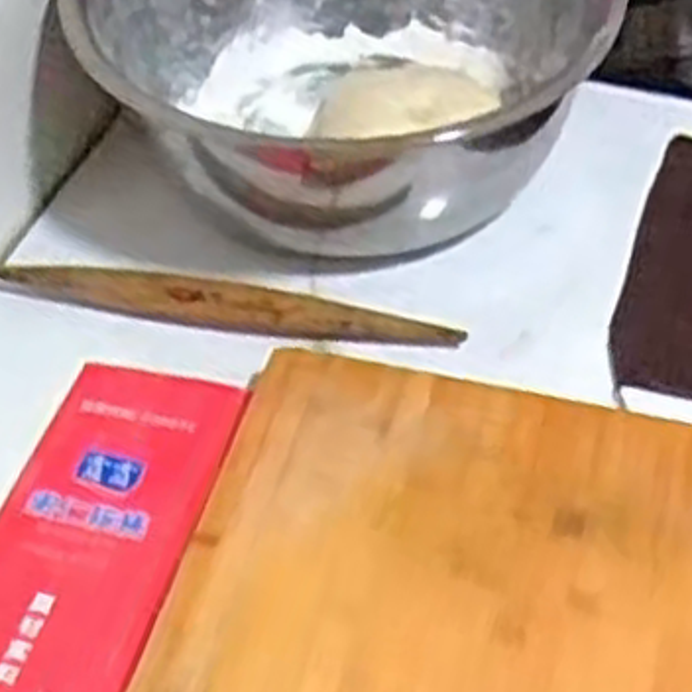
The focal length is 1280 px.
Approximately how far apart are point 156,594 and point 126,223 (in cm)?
35.4

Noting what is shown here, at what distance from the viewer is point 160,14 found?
1.089 meters

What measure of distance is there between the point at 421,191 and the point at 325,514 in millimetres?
275

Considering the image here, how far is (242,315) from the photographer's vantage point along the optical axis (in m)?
0.904

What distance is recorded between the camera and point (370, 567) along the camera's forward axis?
74.3 centimetres

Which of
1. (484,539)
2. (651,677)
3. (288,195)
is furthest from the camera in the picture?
(288,195)

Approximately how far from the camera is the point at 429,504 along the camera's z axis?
2.549 feet

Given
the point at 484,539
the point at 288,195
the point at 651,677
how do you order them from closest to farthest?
1. the point at 651,677
2. the point at 484,539
3. the point at 288,195

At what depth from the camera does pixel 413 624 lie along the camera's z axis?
713mm

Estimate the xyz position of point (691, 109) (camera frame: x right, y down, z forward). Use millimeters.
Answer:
(284, -193, 1073)

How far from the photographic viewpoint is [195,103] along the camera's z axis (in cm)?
112.4

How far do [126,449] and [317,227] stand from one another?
21.8 centimetres

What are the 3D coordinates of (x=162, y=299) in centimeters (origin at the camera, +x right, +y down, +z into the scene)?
(-12.9, -3.1, 91.8)

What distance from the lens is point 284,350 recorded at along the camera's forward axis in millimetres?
854

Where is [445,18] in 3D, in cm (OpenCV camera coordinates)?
(8.7, -28.1, 115.1)

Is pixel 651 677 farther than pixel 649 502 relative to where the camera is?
No

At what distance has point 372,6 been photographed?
1151 mm

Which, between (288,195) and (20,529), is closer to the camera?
(20,529)

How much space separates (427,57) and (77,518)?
21.68 inches

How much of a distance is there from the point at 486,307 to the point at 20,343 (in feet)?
1.089

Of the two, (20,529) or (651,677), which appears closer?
(651,677)

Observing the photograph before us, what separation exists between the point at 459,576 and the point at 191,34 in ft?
1.890

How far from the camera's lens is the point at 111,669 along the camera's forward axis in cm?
73.3
